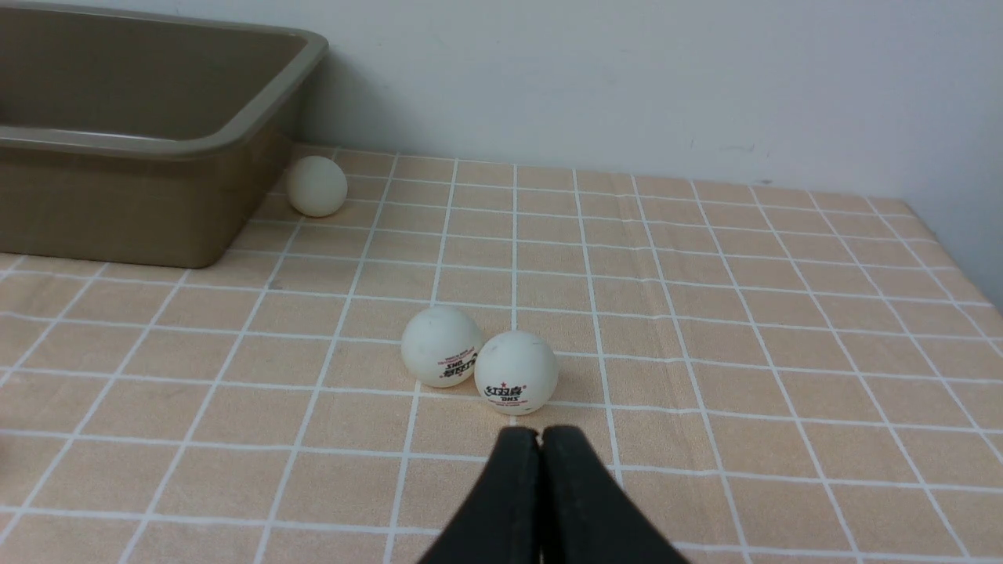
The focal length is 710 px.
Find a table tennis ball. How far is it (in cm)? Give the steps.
Position in the image: (315, 177)
Edge pixels: (316, 156), (316, 216)
Span in pixels = 216 − 156 = 60 px
True span ≈ 3.9 cm
Distance = focal length × true span / span in pixels = 710 × 3.9 / 60 = 46.1 cm
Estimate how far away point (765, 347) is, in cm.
40.5
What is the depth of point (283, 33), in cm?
51.6
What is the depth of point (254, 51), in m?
0.522
